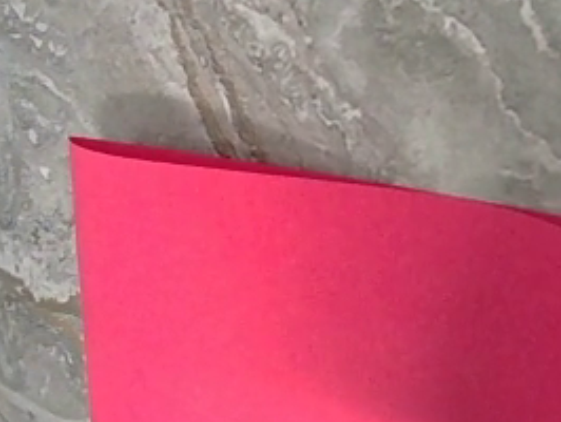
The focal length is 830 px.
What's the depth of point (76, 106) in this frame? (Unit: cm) 14.7 cm
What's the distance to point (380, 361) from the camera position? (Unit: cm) 10.7 cm
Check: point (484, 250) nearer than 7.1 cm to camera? Nope
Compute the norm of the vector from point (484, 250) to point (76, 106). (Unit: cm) 8.2 cm
